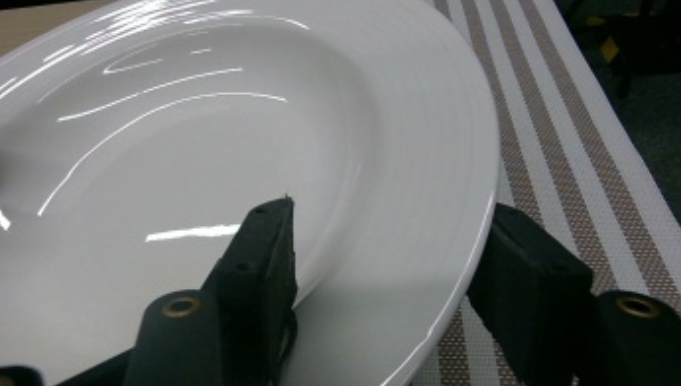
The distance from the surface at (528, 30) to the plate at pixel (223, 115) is 26.1 cm.
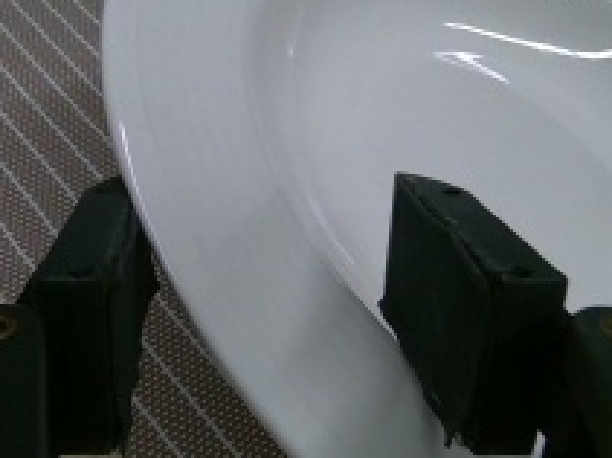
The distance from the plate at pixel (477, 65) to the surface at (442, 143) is 3.3 cm.
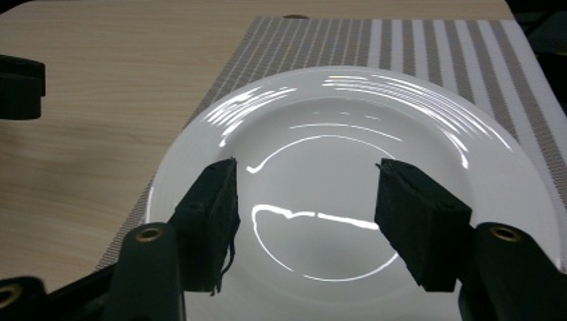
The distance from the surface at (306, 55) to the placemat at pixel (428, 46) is 12.8 cm.
